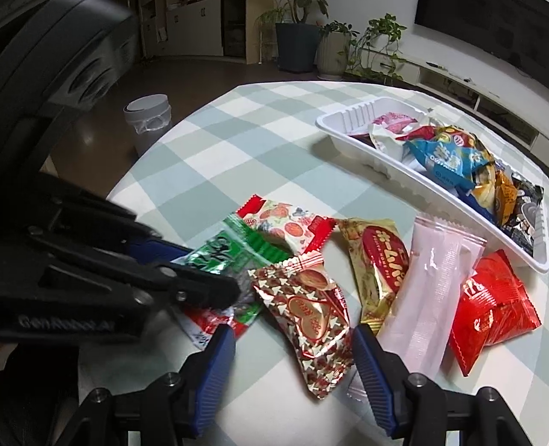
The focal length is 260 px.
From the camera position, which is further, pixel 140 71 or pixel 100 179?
pixel 140 71

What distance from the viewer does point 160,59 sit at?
3.796 m

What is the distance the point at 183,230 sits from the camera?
192 millimetres

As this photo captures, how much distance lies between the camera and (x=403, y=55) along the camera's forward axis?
161.0 cm

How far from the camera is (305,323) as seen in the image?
119 mm

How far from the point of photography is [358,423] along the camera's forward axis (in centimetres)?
9.7

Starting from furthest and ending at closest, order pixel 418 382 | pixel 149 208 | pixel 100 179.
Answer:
pixel 100 179, pixel 149 208, pixel 418 382

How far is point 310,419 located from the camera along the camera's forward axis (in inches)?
3.95

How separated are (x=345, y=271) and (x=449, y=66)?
236.3cm

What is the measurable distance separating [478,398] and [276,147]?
273 millimetres

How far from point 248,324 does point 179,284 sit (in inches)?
1.88

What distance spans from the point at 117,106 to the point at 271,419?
2.829 metres

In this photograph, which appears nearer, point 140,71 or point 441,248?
point 441,248

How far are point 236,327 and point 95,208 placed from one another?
10.6 centimetres

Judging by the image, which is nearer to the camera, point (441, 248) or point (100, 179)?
point (441, 248)

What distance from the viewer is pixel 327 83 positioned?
475mm

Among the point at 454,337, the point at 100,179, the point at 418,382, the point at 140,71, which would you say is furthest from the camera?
the point at 140,71

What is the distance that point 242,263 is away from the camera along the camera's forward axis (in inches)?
6.05

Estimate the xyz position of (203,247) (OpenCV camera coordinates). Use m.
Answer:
(-0.042, 0.014, 0.150)

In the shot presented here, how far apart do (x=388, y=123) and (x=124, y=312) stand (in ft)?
1.016

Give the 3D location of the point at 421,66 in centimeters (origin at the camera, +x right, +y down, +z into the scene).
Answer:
(107.3, -126.4, 151.4)

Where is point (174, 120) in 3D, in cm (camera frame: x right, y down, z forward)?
(-67.7, -71.3, 159.9)

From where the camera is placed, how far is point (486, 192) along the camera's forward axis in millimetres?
190
